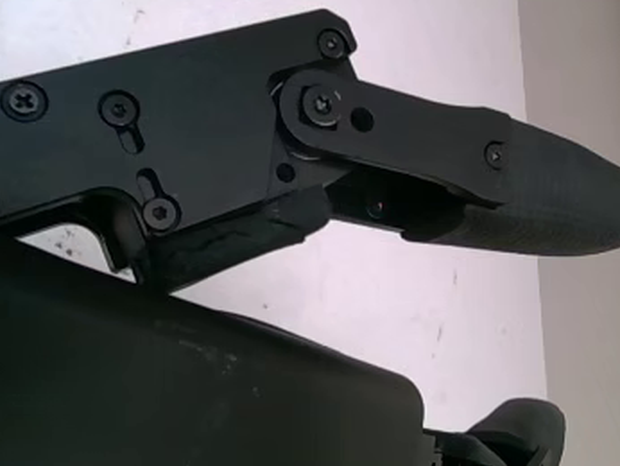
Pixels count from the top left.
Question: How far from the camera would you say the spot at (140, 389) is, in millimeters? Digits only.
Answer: 63

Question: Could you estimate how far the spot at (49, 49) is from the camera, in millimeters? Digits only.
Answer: 254

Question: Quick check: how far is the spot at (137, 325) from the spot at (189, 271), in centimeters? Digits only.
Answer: 2

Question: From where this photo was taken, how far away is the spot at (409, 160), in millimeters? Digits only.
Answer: 91

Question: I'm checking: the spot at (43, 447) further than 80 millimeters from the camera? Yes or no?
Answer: no

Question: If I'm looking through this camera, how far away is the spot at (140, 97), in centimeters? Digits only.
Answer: 8

